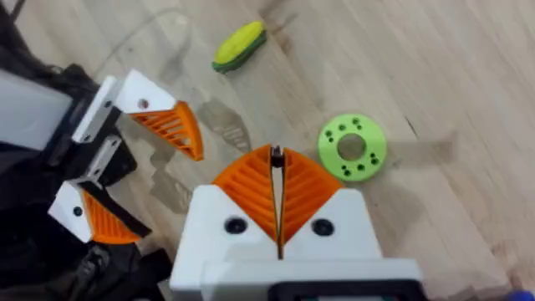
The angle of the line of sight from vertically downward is 12 deg.
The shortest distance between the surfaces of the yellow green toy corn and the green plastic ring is 14.5 cm.
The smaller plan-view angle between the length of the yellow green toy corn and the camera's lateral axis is 44 deg.
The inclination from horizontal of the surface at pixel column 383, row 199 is 0 deg.
